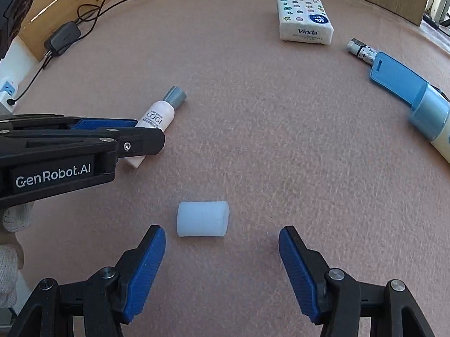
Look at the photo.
Is the small white cylinder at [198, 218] thinner than 0.01 m in width?
(a) Yes
(b) No
b
quick one: in the image, would the small white cylinder go down or up to get to the white bottle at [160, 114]?
(a) down
(b) up
b
